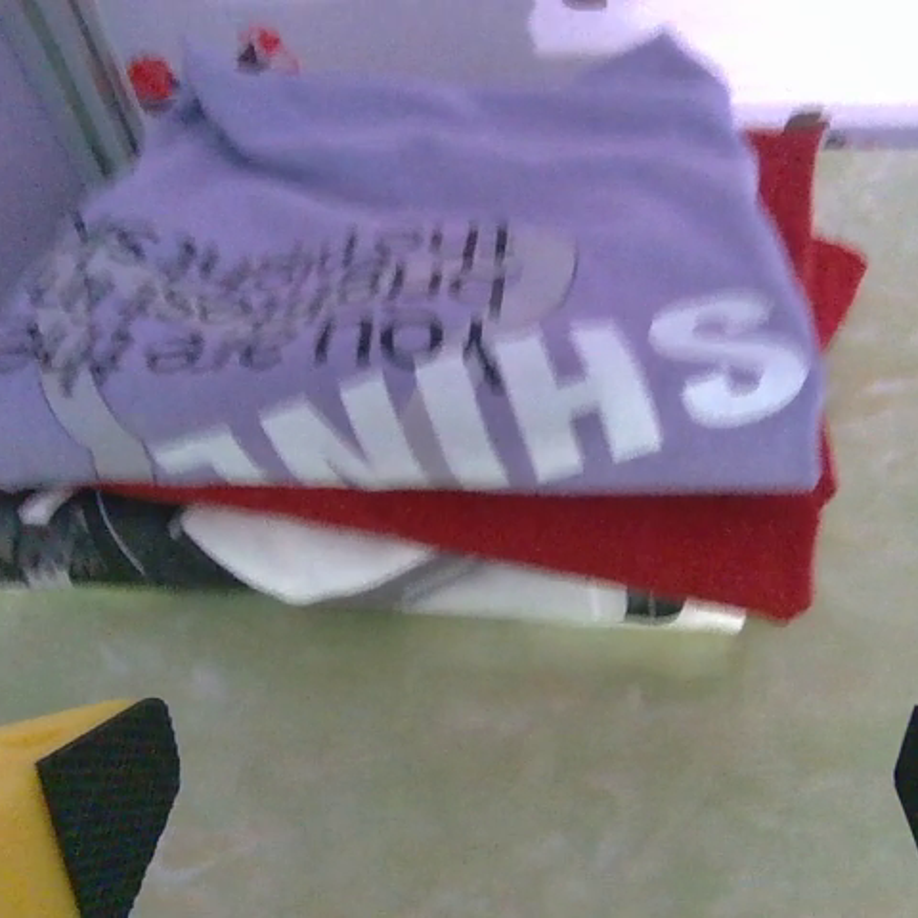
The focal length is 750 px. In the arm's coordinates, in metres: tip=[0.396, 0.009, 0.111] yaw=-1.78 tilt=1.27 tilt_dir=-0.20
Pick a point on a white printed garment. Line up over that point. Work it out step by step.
White printed garment: pixel (352, 574)
Spot straight below the gripper: (547, 897)
Error right in the picture: about -0.050 m
Error up in the picture: about 0.069 m
Picture right, in the arm's axes = (cos(yaw), sin(yaw)) = (cos(-1.78), sin(-1.78)) = (-0.208, -0.978)
Picture up, in the arm's axes = (-sin(yaw), cos(yaw)) = (0.978, -0.208)
Move = error right * picture right + error up * picture up = -0.050 * (-0.208, -0.978) + 0.069 * (0.978, -0.208) = (0.078, 0.035) m
Goal = tip + move = (0.396, 0.009) + (0.078, 0.035) = (0.474, 0.044) m
Distance to move = sqrt(0.078^2 + 0.035^2) = 0.085 m
Lined up to begin with (within 0.02 m)? 0.085 >= 0.02, so no
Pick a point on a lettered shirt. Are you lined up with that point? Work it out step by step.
Lettered shirt: pixel (429, 287)
Spot straight below the gripper: (547, 897)
Error right in the picture: about -0.025 m
Error up in the picture: about 0.103 m
Picture right, in the arm's axes = (cos(yaw), sin(yaw)) = (cos(-1.78), sin(-1.78)) = (-0.208, -0.978)
Picture up, in the arm's axes = (-sin(yaw), cos(yaw)) = (0.978, -0.208)
Move = error right * picture right + error up * picture up = -0.025 * (-0.208, -0.978) + 0.103 * (0.978, -0.208) = (0.106, 0.003) m
Goal = tip + move = (0.396, 0.009) + (0.106, 0.003) = (0.502, 0.012) m
Distance to move = sqrt(0.106^2 + 0.003^2) = 0.106 m
Lined up (within 0.02 m)? 0.106 >= 0.02, so no
